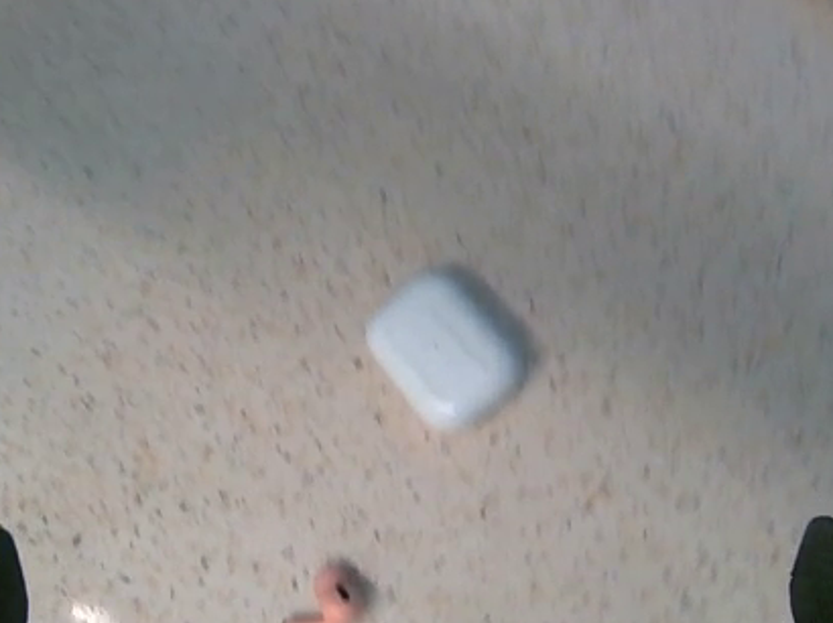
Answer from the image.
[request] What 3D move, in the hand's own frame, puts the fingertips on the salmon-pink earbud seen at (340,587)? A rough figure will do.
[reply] Left: 2 centimetres; down: 16 centimetres; forward: 13 centimetres
